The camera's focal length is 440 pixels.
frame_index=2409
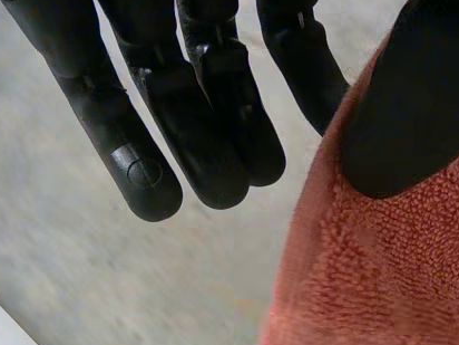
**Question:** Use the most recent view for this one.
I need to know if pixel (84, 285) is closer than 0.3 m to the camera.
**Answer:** Nope

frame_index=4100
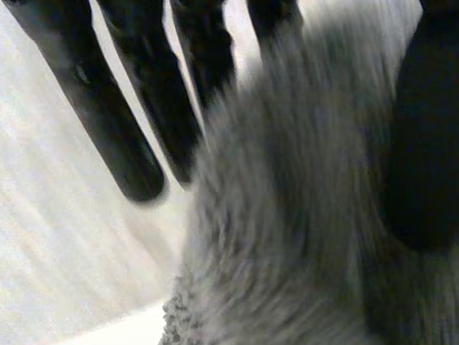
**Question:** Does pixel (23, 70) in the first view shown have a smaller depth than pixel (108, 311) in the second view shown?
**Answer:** Nope

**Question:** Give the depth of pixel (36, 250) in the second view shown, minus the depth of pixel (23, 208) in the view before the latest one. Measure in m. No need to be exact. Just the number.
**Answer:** -0.22

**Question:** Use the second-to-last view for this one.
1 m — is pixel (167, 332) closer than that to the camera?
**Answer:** Yep

